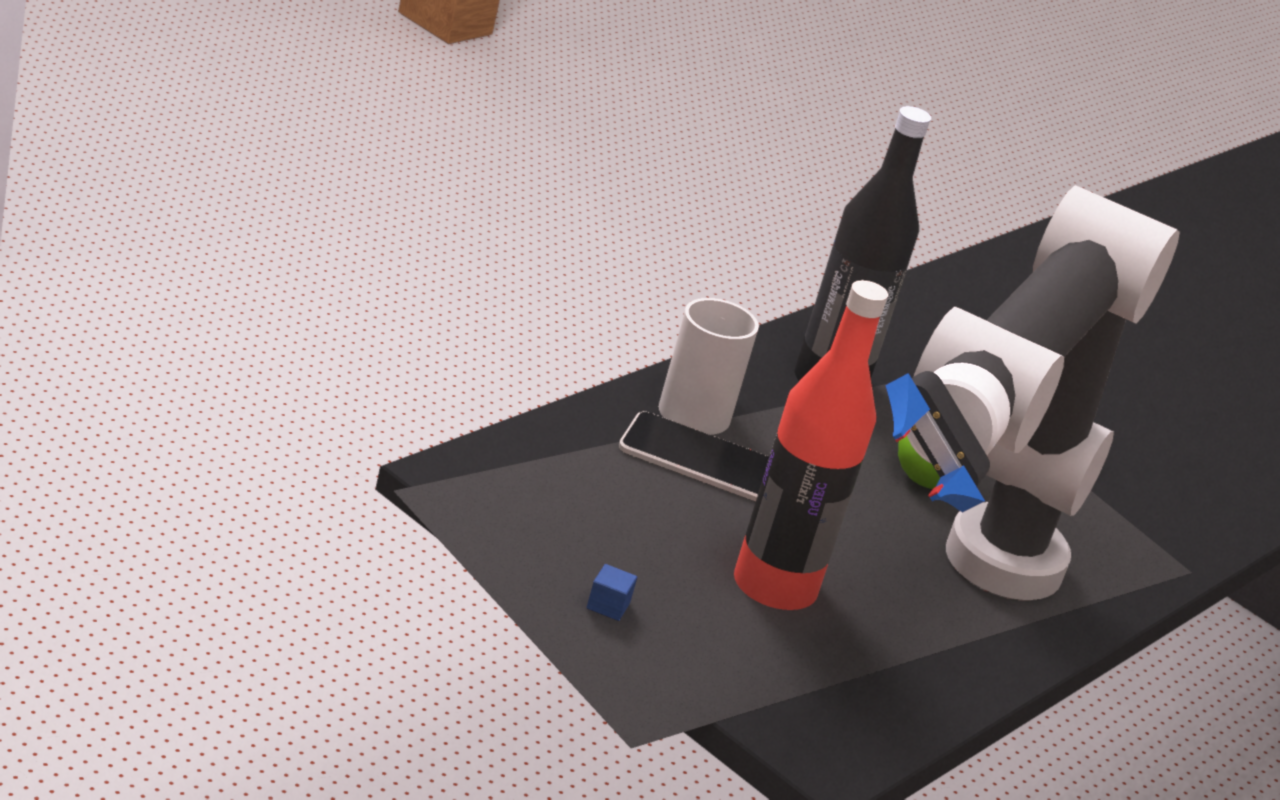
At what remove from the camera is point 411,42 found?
4.389 metres

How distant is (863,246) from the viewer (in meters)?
2.349

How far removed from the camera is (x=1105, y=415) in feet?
8.319

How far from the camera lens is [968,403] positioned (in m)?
1.792

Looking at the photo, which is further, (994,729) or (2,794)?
(2,794)

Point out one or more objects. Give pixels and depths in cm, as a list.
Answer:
- cube (611,592): 203.5 cm
- mug (708,365): 228.3 cm

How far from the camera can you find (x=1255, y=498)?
2462 millimetres

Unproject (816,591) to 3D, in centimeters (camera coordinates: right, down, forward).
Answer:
(15.3, 16.6, 212.5)

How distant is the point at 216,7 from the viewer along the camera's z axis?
4.326 meters

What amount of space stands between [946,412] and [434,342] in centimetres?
184.8

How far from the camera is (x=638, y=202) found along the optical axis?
406.5 cm

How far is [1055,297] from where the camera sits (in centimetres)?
192.9

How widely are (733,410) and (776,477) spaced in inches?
11.06

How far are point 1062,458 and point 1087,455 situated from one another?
0.85 inches

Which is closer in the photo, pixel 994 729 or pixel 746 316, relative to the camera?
pixel 994 729

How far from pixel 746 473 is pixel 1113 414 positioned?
481 mm

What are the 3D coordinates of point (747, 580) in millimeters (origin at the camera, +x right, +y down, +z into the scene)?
(93, 156, 2116)

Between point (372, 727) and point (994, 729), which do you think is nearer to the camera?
point (994, 729)
